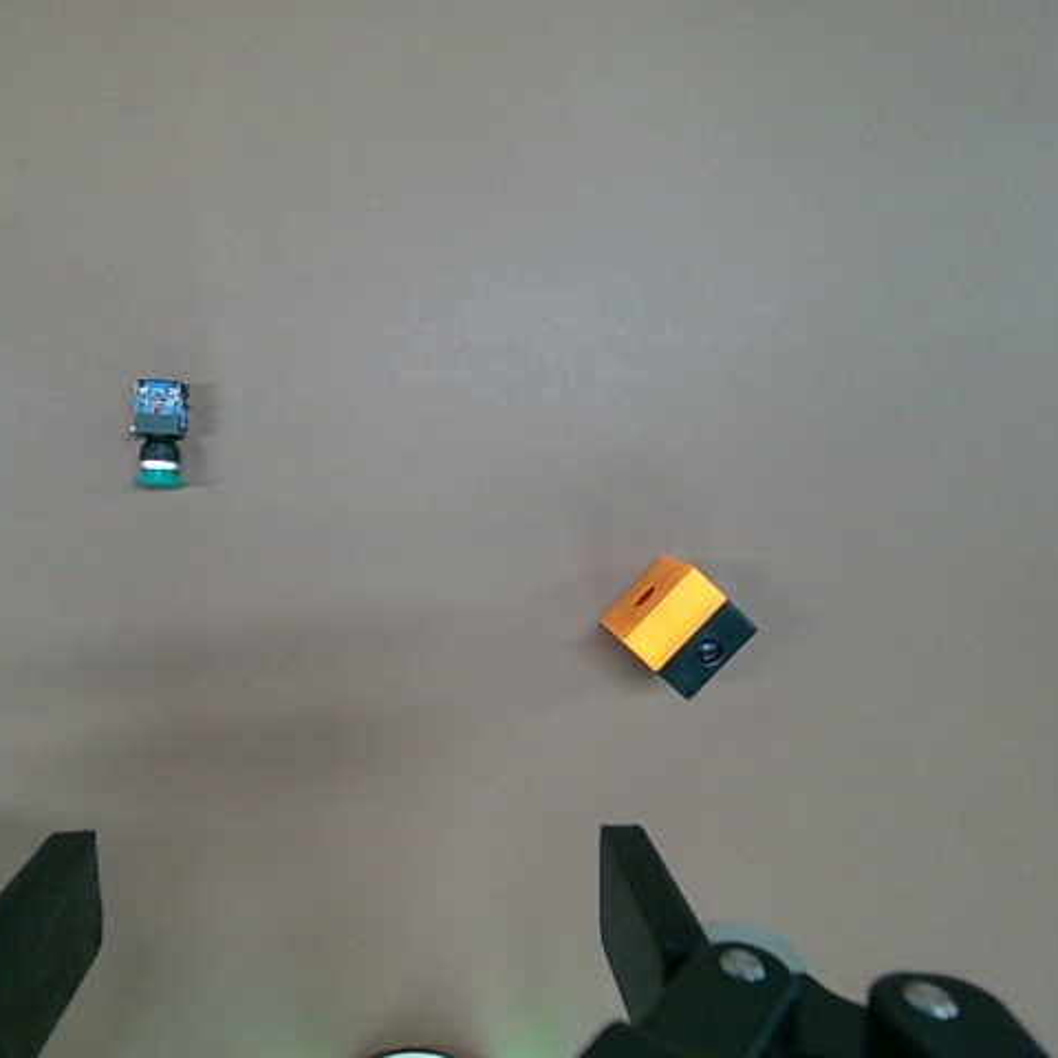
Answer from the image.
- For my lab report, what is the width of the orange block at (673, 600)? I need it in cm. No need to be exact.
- About 7 cm.
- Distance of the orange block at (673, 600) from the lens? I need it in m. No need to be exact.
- About 0.59 m.
